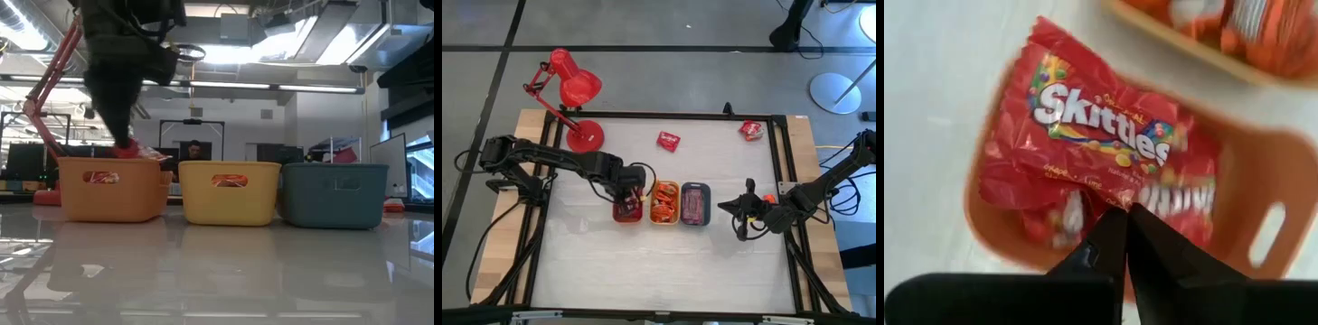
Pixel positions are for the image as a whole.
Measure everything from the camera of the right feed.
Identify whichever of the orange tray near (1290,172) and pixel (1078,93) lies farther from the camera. The orange tray near (1290,172)
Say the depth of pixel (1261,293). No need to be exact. 34 mm
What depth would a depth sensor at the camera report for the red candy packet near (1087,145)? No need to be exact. 107 mm
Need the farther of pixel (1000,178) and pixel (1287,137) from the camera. Pixel (1287,137)
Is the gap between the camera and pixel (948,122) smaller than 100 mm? No
